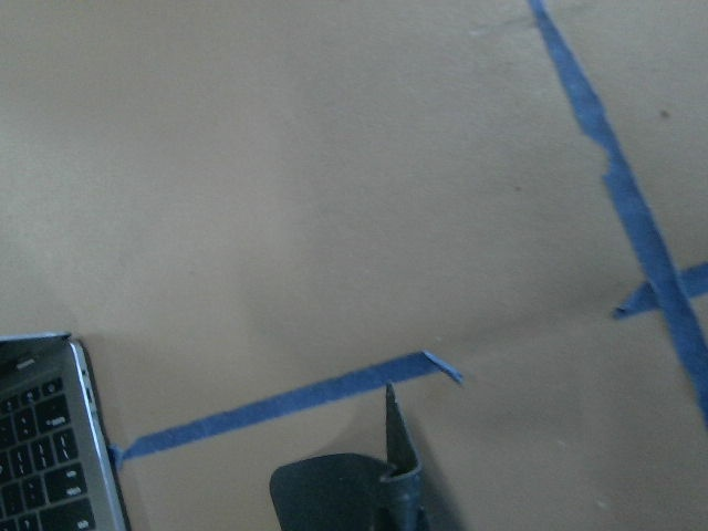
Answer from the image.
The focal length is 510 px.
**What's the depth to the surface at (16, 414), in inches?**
It's 11.5 in away.

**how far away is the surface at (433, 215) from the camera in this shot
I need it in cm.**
Around 21.3 cm.

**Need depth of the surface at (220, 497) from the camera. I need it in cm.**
It's 24.3 cm away.

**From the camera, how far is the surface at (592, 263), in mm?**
Somewhere near 188 mm.

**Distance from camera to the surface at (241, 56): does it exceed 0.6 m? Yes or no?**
no

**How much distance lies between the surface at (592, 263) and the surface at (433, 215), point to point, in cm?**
It comes to 6.3 cm.

